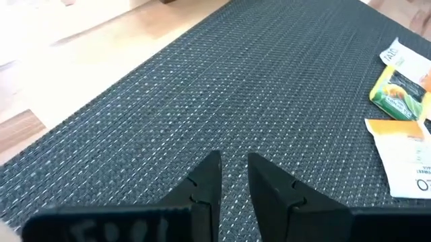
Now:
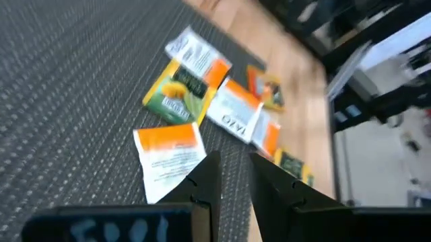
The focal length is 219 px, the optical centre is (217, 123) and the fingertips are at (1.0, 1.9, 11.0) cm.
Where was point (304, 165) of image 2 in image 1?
out of view
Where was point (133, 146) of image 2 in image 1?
[365, 131]
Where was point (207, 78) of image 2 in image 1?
[422, 85]
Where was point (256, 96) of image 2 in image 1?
out of view
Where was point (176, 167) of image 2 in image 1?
[413, 156]
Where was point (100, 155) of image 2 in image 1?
[343, 132]
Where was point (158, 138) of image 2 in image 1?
[388, 128]
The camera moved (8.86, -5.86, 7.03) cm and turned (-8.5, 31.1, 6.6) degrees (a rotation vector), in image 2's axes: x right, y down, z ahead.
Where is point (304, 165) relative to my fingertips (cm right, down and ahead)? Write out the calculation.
Same point in image 1: out of view, so can't triangulate
Estimated depth ≈ 31.5 cm
Right of the camera ≈ 12.7 cm
Down from the camera ≈ 6.1 cm
Offset = (right, down, depth) - fingertips = (12.7, 6.1, 31.5) - (1.0, 1.9, 11.0) = (11.7, 4.2, 20.5) cm
Between the fingers? no
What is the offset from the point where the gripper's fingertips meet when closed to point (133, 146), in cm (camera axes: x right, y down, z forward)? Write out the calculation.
Same point in image 1: (365, 131)
Lens distortion: small
Without the rotation = (365, 131) rotated by (8.5, -31.1, -6.6) degrees = (227, 91)
Parallax in x = 227 - 133 = 94 px
Pixels from centre = 227 - 217 = 10 px
Depth = (focal length · move right - pixels from centre · move ahead) / parallax = (219 · 8.86 - 10 · 7.03) / 94 = (1940.34 - 70.3) / 94 = 1870.04 / 94 = 19.9 cm
Right of the camera = (x - centre x) · depth / focal length = (133 - 217) · 19.9 / 219 = -7.6 cm
Down from the camera = (y - centre y) · depth / focal length = (146 - 123) · 19.9 / 219 = 2.1 cm
Offset = (right, down, depth) - fingertips = (-7.6, 2.1, 19.9) - (1.0, 1.9, 11.0) = (-8.6, 0.2, 8.9) cm
Between the fingers? no
